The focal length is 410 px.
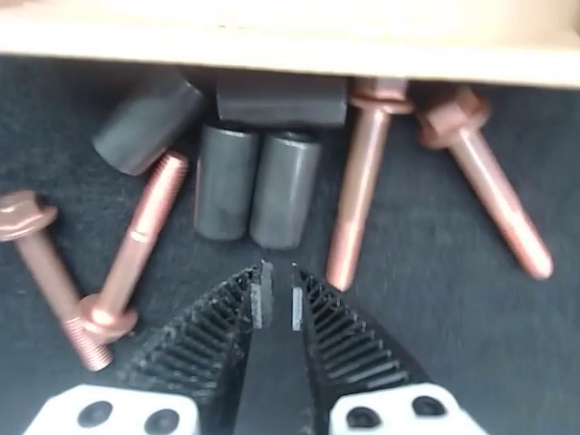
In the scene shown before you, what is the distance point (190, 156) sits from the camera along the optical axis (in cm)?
14.4

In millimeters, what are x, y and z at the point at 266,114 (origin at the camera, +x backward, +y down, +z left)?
(-124, -30, 6)

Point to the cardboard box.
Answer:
(290, 36)

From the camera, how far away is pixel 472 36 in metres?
0.12

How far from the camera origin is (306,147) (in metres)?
0.13

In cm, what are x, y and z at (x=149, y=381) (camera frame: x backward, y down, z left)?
(-8.5, 3.5, 2.8)

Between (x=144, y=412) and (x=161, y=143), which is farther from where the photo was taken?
(x=161, y=143)

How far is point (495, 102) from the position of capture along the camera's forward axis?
0.13 metres

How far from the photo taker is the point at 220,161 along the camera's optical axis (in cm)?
13.2

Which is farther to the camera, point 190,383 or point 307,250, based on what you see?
point 307,250

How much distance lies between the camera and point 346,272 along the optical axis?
0.15 metres

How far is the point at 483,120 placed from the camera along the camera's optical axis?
0.12 m

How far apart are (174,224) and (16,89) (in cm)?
6.9

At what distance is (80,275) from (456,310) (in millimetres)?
148

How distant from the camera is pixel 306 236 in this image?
151 millimetres

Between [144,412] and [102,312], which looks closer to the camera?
[144,412]

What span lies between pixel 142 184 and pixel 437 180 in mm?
103

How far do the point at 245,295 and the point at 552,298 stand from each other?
4.60 inches
